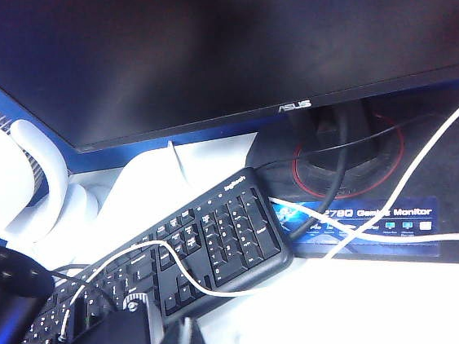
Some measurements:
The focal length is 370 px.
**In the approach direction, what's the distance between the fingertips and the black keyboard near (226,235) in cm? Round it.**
25 centimeters

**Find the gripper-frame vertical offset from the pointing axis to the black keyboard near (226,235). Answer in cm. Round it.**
down: 18 centimeters

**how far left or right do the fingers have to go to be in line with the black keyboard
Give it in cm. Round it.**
right: 1 centimeter

